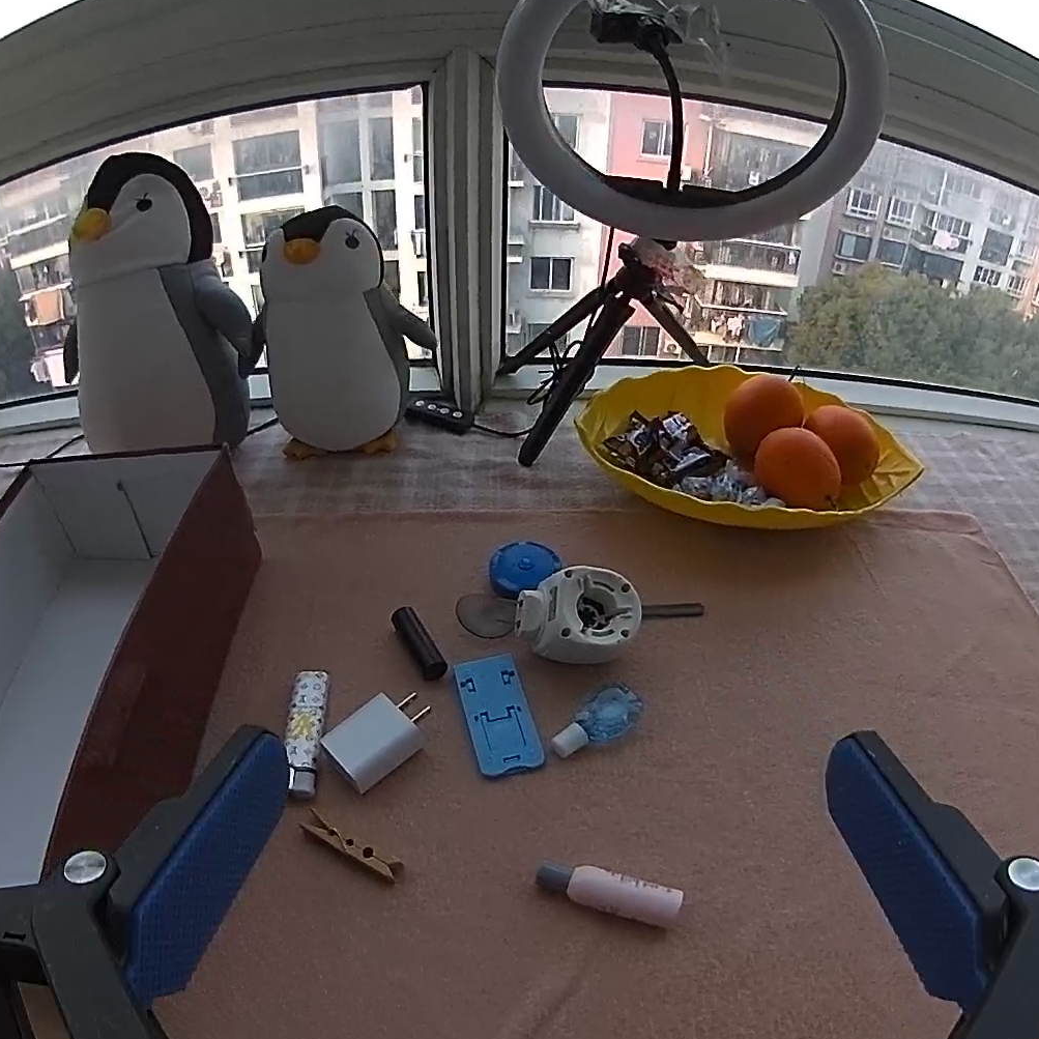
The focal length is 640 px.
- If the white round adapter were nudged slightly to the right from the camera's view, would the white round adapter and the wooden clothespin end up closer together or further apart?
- further apart
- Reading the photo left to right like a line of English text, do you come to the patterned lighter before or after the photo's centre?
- before
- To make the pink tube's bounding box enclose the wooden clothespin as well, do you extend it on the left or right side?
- left
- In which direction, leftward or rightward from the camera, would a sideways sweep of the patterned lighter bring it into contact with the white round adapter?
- rightward
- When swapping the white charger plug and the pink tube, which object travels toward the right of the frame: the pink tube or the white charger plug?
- the white charger plug
